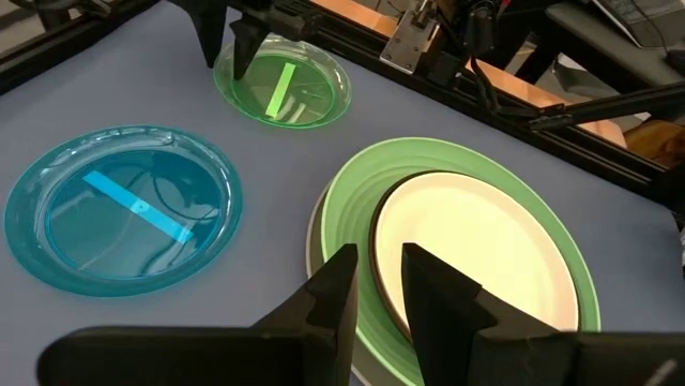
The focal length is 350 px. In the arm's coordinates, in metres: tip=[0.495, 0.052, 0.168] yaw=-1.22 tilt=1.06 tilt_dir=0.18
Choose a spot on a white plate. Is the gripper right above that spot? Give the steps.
White plate: at (482, 257)
Where the gripper would land: (290, 375)
Error right in the image: about 0.161 m
Error up in the image: about 0.102 m
Image right, in the arm's axes = (cos(yaw), sin(yaw)) = (cos(-1.22), sin(-1.22)) = (0.344, -0.939)
Image up, in the arm's axes = (-sin(yaw), cos(yaw)) = (0.939, 0.344)
Move = error right * image right + error up * image up = 0.161 * (0.344, -0.939) + 0.102 * (0.939, 0.344) = (0.151, -0.116) m
Goal = tip + move = (0.495, 0.052) + (0.151, -0.116) = (0.646, -0.064) m
Distance to move = sqrt(0.151^2 + (-0.116)^2) = 0.190 m
Lined up (within 0.02 m)? 0.190 >= 0.02, so no
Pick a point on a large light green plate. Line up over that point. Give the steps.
Large light green plate: at (353, 204)
Where the gripper would land: (290, 375)
Error right in the image: about 0.037 m
Error up in the image: about 0.130 m
Image right, in the arm's axes = (cos(yaw), sin(yaw)) = (cos(-1.22), sin(-1.22)) = (0.344, -0.939)
Image up, in the arm's axes = (-sin(yaw), cos(yaw)) = (0.939, 0.344)
Move = error right * image right + error up * image up = 0.037 * (0.344, -0.939) + 0.130 * (0.939, 0.344) = (0.135, 0.010) m
Goal = tip + move = (0.495, 0.052) + (0.135, 0.010) = (0.630, 0.062) m
Distance to move = sqrt(0.135^2 + 0.010^2) = 0.135 m
Lined up already (within 0.02 m)? 0.135 >= 0.02, so no
